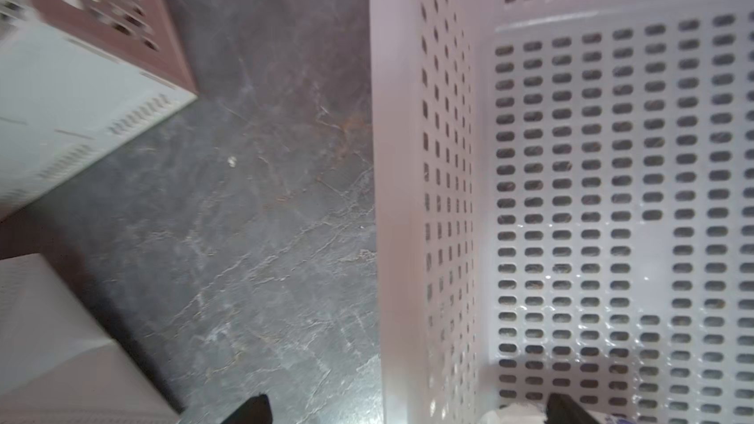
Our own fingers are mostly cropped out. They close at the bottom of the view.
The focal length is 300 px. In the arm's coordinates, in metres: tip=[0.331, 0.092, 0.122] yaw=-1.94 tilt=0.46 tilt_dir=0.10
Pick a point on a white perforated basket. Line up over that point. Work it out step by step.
White perforated basket: pixel (605, 128)
Spot straight below the gripper: (440, 316)
Gap right in the picture ≈ 0.094 m
Gap up in the picture ≈ 0.109 m
Picture right, in the arm's axes = (cos(yaw), sin(yaw)) = (cos(-1.94), sin(-1.94)) = (-0.361, -0.933)
Picture up, in the arm's axes = (-sin(yaw), cos(yaw)) = (0.933, -0.361)
Move = gap right · picture right + gap up · picture up = 0.094 · (-0.361, -0.933) + 0.109 · (0.933, -0.361) = (0.068, -0.127) m
New position = tip + move = (0.331, 0.092) + (0.068, -0.127) = (0.399, -0.035) m
Length of the move = √(0.068² + (-0.127)²) = 0.144 m
Lined up already (within 0.02 m)? 0.144 ≥ 0.02, so no
